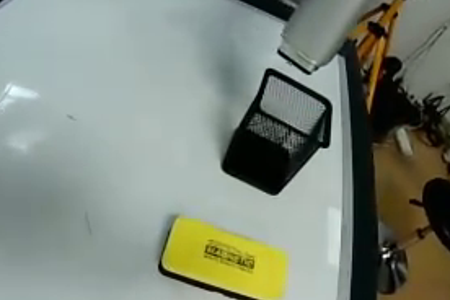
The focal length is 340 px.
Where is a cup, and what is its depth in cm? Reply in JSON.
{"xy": [279, 132], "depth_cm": 30.5}
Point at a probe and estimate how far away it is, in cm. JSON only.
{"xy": [331, 4], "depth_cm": 22.5}
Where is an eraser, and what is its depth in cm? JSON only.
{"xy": [225, 260], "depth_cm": 29.1}
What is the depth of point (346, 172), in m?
0.447
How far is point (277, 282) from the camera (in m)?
0.297
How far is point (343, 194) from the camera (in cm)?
42.2
